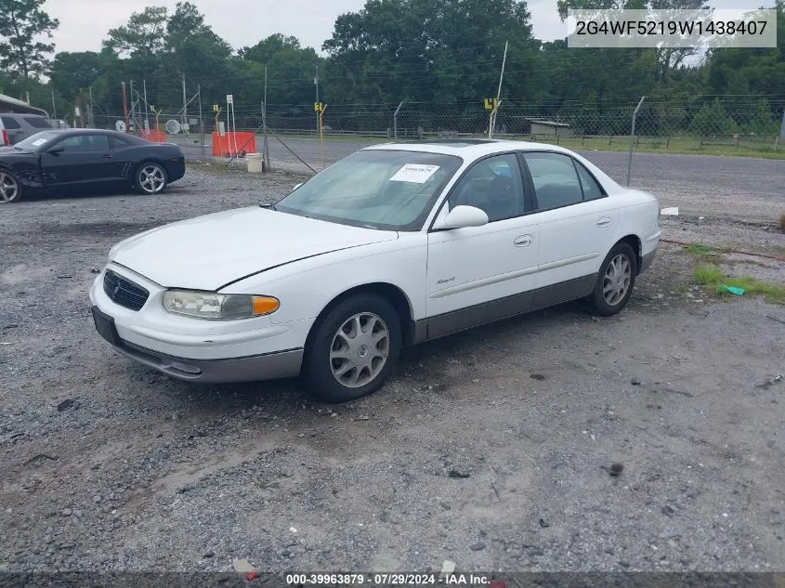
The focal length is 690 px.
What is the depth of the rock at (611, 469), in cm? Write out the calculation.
Endpoints: (601, 467), (624, 467)
Actual size ≈ 11.7 cm
Size in the image = 624 - 601 = 23 px
Distance from the camera = focal length × actual size / size in the image = 690 × 11.7 / 23 = 351.0 cm
